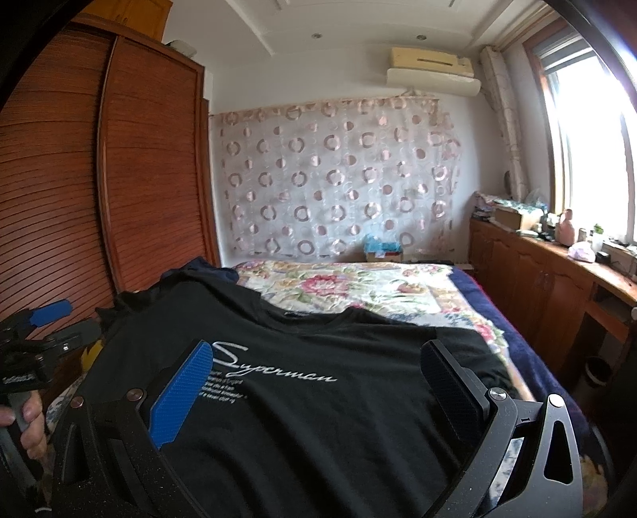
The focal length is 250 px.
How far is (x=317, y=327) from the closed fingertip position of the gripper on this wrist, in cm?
30.9

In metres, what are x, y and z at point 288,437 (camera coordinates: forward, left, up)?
(0.216, 0.031, -0.169)

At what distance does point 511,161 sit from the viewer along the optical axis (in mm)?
1438

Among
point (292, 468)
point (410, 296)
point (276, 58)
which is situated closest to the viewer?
point (292, 468)

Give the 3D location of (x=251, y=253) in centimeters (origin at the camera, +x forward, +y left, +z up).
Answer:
(236.3, 65.1, 18.4)

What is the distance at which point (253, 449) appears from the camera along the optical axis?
0.20m

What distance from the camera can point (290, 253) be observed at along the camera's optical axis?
90.50 inches

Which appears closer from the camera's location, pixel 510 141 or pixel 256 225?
pixel 510 141

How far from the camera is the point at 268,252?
2332 mm

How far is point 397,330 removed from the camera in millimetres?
387

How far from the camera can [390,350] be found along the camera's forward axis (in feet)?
1.14

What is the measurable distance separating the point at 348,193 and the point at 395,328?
1.83 meters

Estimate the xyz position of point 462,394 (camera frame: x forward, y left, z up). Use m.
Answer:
(0.073, -0.052, -0.044)

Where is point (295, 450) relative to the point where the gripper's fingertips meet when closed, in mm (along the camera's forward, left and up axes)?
(71, 24, -138)

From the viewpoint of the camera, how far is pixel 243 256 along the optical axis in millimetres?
2388

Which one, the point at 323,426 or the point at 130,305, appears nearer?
the point at 323,426

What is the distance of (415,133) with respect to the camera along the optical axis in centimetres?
176.3

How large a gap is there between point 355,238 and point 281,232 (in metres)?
0.67

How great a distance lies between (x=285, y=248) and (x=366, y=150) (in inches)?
44.70

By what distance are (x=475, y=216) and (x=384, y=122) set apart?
1.14m

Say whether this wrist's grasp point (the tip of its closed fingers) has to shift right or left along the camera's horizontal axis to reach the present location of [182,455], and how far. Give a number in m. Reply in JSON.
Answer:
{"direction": "left", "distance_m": 0.142}

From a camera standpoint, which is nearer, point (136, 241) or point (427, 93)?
point (136, 241)

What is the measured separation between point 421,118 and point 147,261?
218.9 centimetres

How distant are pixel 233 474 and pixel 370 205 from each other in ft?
6.90

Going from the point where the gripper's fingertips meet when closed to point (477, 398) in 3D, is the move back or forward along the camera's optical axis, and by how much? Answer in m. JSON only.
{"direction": "back", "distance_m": 0.064}

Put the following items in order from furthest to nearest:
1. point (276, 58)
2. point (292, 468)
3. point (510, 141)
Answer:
point (276, 58) > point (510, 141) > point (292, 468)

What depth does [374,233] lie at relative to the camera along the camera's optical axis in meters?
2.13
